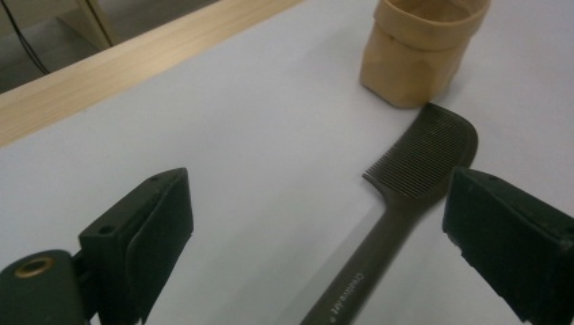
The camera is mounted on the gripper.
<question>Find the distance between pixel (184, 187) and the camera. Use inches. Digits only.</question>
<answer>3.4</answer>
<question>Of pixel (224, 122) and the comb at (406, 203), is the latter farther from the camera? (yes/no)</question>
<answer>no</answer>
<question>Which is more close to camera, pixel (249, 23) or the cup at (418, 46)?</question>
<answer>cup at (418, 46)</answer>
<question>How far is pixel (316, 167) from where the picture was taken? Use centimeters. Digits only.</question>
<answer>21.3</answer>
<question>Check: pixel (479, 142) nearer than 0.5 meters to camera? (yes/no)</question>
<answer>yes</answer>
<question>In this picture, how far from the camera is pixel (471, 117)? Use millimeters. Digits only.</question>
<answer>244</answer>
